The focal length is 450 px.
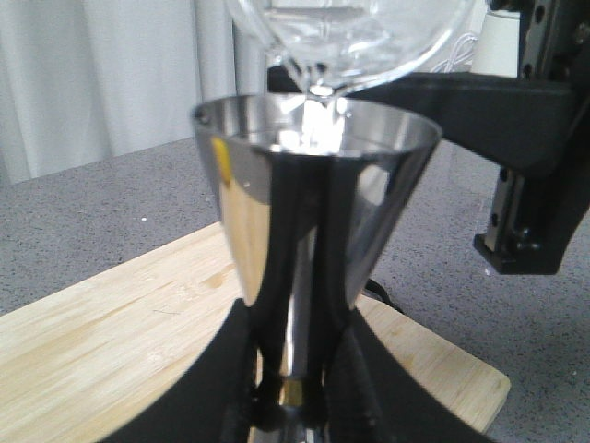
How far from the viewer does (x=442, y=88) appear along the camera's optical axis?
0.11 m

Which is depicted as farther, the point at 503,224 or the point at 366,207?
the point at 503,224

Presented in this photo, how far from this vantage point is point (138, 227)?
45.7 cm

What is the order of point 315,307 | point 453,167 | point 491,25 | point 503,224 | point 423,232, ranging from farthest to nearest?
point 491,25 > point 453,167 > point 423,232 > point 503,224 > point 315,307

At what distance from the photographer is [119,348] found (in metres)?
0.30

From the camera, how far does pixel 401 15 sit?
0.10 meters

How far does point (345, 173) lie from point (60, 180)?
54.8 cm

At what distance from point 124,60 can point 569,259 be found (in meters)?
0.56

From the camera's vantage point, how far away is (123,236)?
0.44 metres

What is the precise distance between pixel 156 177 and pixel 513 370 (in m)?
0.43

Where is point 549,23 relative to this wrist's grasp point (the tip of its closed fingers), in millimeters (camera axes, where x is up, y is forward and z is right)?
(80, 5, 68)

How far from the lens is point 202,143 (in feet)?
0.26

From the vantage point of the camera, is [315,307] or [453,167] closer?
[315,307]

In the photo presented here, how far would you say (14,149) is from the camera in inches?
20.69

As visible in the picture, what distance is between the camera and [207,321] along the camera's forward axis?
12.69 inches

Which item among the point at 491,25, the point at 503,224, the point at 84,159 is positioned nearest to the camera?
the point at 503,224

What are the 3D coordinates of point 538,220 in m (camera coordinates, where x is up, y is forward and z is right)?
(-0.005, 0.136, 0.072)

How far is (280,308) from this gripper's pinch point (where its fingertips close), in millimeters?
34

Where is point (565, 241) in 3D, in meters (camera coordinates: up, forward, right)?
(-0.011, 0.136, 0.080)

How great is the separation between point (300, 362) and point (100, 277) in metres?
0.31

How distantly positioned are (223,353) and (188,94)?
613 millimetres

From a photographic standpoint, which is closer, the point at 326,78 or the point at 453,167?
the point at 326,78

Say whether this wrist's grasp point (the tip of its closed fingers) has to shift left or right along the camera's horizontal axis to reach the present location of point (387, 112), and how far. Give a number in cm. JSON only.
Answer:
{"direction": "right", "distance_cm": 2.1}

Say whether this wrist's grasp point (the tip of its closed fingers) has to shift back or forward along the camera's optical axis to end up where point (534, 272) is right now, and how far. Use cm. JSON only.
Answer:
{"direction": "forward", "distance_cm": 2.3}

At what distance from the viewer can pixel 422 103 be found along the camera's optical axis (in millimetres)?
113

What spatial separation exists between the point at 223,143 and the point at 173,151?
0.58 m

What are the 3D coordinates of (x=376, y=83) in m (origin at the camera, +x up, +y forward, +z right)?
(0.029, 0.110, 0.020)
